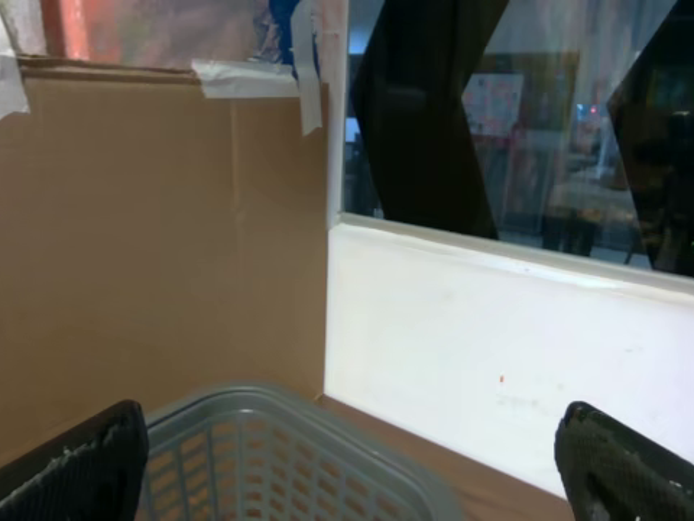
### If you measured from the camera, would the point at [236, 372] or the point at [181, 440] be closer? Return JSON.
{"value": "point at [181, 440]"}

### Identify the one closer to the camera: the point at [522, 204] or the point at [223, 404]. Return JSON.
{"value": "point at [223, 404]"}

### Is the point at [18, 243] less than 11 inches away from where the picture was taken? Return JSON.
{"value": false}

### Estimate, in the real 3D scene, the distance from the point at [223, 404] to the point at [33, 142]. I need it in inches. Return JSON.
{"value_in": 12.5}

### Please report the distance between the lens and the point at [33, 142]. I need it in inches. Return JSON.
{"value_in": 17.4}

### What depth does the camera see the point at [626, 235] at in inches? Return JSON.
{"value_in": 24.9}

